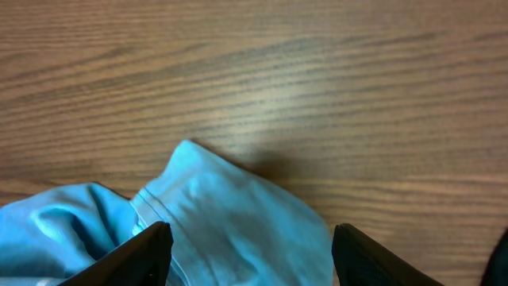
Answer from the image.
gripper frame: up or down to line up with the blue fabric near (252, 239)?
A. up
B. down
B.
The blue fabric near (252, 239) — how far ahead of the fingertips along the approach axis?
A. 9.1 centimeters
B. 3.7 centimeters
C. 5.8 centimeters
C.
